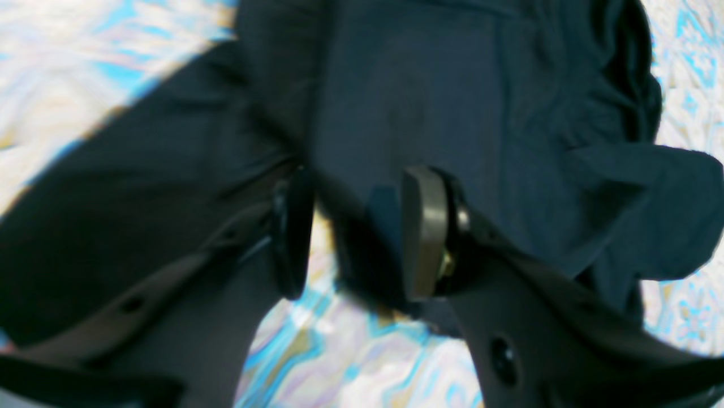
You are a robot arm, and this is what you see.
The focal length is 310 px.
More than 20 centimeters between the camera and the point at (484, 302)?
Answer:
No.
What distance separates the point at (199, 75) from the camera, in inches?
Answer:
6.4 inches.
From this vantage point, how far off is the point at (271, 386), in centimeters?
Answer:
15.5 centimeters.
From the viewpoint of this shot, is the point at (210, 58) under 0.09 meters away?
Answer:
No.
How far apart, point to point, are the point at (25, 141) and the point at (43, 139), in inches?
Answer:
0.3 inches.
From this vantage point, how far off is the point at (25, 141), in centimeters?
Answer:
13.8 centimeters.
